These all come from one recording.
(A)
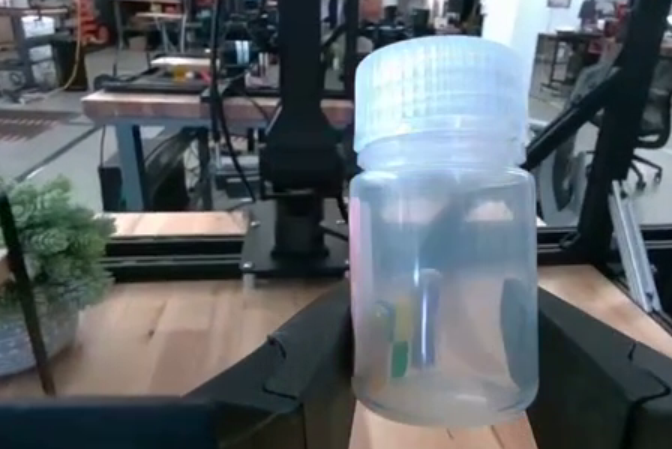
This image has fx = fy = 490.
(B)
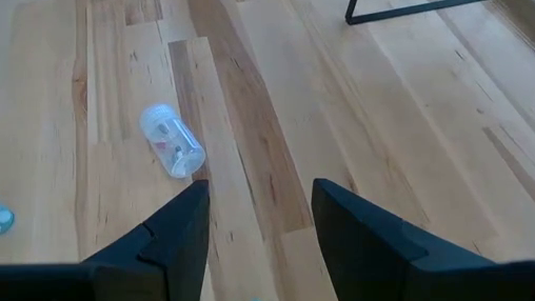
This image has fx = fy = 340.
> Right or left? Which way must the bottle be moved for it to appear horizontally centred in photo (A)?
left
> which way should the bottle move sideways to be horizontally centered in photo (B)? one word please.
right
